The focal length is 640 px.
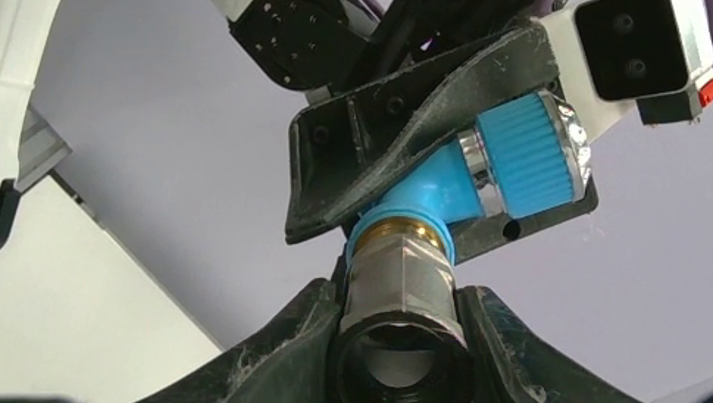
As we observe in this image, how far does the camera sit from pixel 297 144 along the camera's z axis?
0.229 m

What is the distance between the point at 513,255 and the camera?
2.595 ft

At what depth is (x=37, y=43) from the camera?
0.481m

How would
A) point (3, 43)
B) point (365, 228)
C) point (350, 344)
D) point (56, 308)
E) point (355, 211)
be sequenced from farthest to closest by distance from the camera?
point (56, 308)
point (3, 43)
point (355, 211)
point (365, 228)
point (350, 344)

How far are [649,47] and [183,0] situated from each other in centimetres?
56.7

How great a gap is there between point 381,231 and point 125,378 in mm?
641

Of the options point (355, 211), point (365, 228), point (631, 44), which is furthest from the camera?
point (631, 44)

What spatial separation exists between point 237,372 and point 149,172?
2.444 feet

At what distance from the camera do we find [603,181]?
731 mm

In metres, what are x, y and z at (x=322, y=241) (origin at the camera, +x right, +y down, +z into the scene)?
(-0.041, 0.052, 0.811)

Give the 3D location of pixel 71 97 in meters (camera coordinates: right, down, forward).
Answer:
(-0.327, -0.119, 0.762)

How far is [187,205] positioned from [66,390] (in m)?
0.259

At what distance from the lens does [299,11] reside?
0.344 m

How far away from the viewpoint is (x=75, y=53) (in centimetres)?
73.8

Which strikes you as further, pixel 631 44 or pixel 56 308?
pixel 56 308

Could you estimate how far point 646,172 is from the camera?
71.9cm

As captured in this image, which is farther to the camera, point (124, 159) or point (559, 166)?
point (124, 159)

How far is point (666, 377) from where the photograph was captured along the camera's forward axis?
2.809 feet

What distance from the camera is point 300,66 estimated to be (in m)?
0.345

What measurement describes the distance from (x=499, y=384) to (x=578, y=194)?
124 mm

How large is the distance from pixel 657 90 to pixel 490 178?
92mm

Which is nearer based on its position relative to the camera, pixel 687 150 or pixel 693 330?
pixel 687 150

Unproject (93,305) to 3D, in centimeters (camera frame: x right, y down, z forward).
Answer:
(-28.9, 11.5, 72.3)
